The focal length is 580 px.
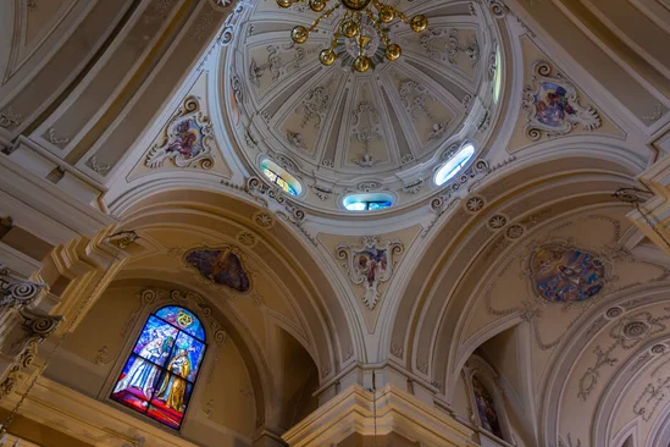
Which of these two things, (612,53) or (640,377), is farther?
(640,377)

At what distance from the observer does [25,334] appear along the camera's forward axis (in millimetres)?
5774

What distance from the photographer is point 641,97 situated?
7188 millimetres

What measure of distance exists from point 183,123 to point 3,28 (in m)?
3.13

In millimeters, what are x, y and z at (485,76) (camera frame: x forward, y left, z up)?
(11740, -3056, 2992)

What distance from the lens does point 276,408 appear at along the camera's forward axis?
11162mm

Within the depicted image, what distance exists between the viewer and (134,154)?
336 inches

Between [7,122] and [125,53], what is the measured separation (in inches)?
65.9

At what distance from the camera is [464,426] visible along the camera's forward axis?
927 centimetres

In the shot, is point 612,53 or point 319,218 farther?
point 319,218

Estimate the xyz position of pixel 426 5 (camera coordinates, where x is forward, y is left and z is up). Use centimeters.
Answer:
(1297, -205, 489)

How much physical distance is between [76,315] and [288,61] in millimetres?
8118

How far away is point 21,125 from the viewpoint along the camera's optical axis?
6.74 meters

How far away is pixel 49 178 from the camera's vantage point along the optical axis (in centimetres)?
659

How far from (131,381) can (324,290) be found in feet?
12.2

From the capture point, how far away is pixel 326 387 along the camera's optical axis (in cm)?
986

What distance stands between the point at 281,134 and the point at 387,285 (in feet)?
14.8

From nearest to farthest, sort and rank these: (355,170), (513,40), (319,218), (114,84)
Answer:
(114,84), (513,40), (319,218), (355,170)

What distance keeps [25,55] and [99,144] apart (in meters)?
1.41

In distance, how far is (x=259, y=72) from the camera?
13.0 m

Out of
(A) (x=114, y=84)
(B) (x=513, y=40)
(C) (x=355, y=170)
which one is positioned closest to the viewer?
(A) (x=114, y=84)

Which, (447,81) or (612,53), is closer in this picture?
(612,53)

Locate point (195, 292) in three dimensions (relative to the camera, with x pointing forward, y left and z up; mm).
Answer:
(11867, 2871, -1424)
